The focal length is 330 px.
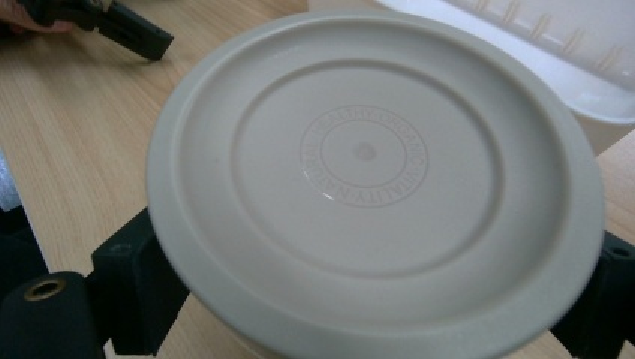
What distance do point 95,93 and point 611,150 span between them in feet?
1.06

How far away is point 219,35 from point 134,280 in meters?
0.24

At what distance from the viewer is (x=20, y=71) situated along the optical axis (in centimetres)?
22.9

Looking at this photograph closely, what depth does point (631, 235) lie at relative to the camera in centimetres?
15.7

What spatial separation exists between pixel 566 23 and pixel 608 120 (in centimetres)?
14.8

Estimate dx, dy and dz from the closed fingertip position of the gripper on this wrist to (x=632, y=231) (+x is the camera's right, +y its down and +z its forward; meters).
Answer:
(0.146, 0.019, 0.046)

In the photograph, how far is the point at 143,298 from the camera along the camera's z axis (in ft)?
0.22

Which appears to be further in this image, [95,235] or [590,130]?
[95,235]

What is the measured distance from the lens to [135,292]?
0.06m

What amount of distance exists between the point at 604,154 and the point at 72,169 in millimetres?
302

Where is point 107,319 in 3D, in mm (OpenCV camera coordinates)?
(-43, 29, 66)

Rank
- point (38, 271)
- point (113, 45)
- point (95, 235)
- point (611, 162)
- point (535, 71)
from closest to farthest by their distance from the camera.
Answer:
point (95, 235) → point (611, 162) → point (38, 271) → point (535, 71) → point (113, 45)

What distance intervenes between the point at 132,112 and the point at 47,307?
0.18 m

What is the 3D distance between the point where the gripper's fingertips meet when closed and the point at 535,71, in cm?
20.1

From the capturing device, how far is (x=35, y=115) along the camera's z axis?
0.20 metres

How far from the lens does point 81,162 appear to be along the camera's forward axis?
0.598 ft

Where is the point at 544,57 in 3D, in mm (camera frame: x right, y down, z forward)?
(166, -89, 236)

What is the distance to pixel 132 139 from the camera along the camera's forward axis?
0.19 meters

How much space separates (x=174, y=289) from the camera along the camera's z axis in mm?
78

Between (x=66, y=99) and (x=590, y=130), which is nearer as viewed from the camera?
(x=590, y=130)

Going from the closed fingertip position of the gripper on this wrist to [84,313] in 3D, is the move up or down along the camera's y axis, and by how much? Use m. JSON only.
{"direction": "down", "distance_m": 0.016}

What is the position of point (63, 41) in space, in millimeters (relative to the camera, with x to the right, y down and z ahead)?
(-197, -107, 251)

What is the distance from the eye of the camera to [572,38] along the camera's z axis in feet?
0.76

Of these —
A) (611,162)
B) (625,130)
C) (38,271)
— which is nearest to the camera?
(625,130)

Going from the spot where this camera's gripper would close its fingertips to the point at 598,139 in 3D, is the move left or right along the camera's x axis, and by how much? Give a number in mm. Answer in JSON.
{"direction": "right", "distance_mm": 111}

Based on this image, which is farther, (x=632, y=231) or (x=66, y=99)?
(x=66, y=99)

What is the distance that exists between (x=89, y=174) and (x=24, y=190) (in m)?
0.03
